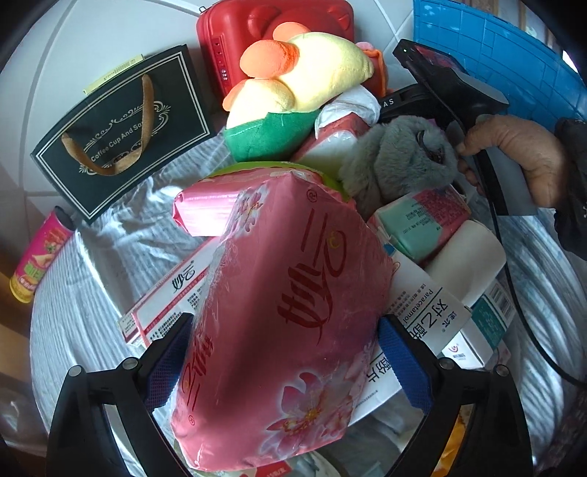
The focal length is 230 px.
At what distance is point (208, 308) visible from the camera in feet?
0.253

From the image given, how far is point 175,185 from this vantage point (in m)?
0.275

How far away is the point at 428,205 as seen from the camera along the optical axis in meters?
0.135

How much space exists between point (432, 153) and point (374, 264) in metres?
0.100

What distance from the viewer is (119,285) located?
0.674 ft

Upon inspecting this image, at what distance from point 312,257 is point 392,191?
101 mm

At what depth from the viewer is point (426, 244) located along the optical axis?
0.124m

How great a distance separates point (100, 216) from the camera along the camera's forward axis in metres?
0.274

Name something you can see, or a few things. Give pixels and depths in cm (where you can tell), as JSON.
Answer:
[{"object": "red case", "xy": [268, 31]}, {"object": "grey furry toy", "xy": [399, 161], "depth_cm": 13.1}, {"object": "pink tissue pack", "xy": [289, 323], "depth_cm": 7.2}, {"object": "pink can", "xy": [40, 257]}, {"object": "mint-and-pink pack", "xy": [421, 224], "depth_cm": 12.9}, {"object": "white paracetamol box", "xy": [433, 319], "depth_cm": 9.6}]

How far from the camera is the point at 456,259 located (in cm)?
11.2

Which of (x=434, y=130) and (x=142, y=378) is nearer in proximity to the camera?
(x=142, y=378)

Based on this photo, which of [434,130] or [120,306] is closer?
[434,130]

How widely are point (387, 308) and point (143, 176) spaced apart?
37.0 centimetres

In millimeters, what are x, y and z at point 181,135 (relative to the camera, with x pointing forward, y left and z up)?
(294, 169, 181)

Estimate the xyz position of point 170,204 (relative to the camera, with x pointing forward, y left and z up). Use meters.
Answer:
(0.262, 0.156, 0.060)

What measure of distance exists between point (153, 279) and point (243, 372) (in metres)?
0.199

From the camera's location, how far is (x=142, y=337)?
0.128m
